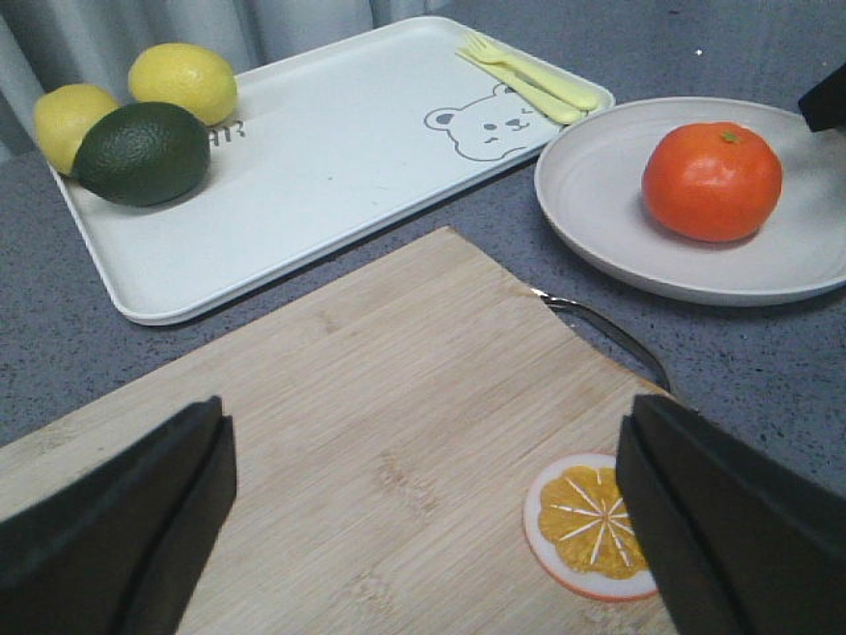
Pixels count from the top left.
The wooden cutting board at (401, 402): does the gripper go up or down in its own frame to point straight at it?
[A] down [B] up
A
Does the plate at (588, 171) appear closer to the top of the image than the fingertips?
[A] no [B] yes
B
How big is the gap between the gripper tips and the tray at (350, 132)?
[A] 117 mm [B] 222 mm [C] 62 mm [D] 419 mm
D
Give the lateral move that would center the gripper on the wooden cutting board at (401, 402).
left 8 mm
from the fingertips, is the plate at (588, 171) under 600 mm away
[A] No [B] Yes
B
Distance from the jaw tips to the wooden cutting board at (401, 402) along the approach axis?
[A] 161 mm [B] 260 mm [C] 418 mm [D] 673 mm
A
